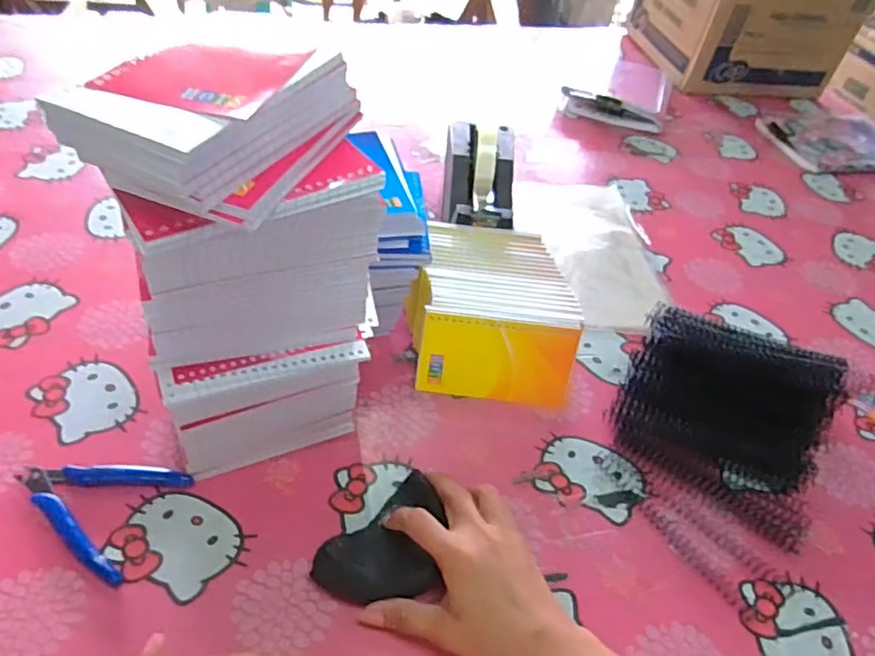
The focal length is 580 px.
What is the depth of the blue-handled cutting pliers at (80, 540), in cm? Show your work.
Edge pixels: (20, 480), (194, 480)
True size across the view ≈ 12.6 cm
Size in the image = 194 − 20 = 174 px
Distance = focal length × true size ÷ size in the image = 580 × 12.6 ÷ 174 = 42.0 cm
